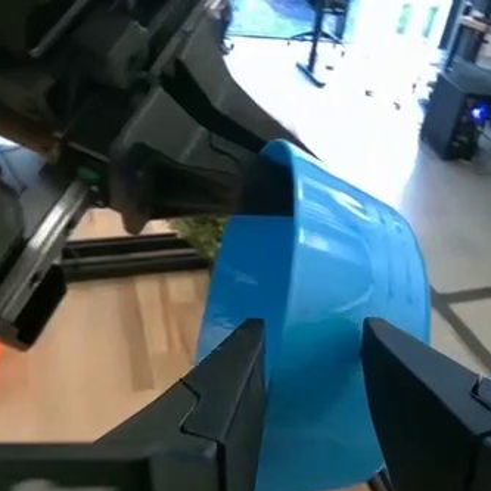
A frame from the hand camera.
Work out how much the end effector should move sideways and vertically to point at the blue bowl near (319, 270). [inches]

Left 0.1 in and up 0.7 in

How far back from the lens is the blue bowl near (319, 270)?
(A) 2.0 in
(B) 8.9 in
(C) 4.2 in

C

